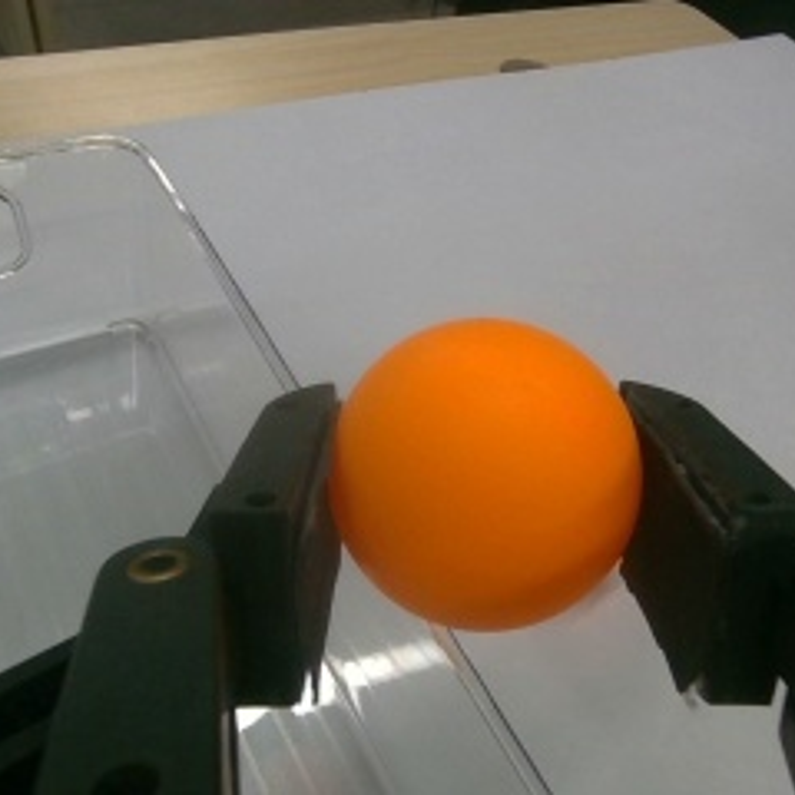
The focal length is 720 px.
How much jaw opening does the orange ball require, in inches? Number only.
1.3
